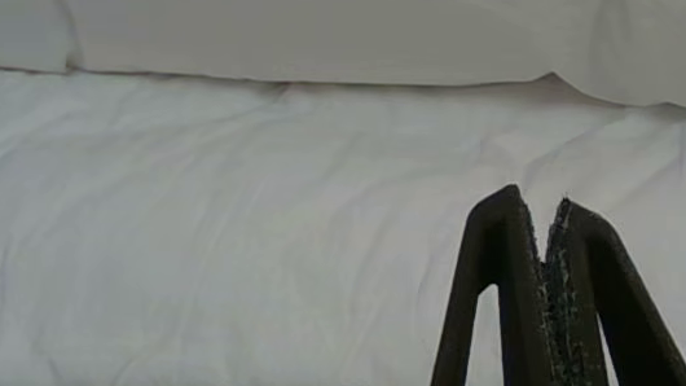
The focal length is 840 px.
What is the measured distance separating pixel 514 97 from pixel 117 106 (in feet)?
0.788

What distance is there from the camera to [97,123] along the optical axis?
52.4 centimetres

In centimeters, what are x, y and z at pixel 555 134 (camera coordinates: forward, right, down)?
(45.5, 11.8, -3.3)

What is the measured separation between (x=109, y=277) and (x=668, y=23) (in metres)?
0.295

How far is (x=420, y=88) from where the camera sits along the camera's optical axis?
512 millimetres

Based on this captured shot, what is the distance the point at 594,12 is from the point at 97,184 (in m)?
0.270

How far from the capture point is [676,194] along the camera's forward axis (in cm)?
39.4

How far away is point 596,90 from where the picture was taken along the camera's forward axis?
0.454 m

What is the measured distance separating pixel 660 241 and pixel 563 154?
0.264 feet

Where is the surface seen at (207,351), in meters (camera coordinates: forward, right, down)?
(0.381, -0.059, 0.071)

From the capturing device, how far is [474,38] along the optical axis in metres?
0.445

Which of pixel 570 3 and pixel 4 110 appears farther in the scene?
pixel 4 110

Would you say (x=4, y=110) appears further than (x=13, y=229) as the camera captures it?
Yes

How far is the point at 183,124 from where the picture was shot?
0.514 meters

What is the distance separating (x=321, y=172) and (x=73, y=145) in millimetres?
150

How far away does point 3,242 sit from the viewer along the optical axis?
44.1 centimetres

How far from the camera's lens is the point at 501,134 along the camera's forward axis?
0.461 metres

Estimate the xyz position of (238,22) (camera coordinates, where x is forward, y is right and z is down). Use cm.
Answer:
(49.5, -5.6, -9.4)

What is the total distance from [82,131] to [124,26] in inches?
2.60

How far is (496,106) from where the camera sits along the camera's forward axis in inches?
19.05
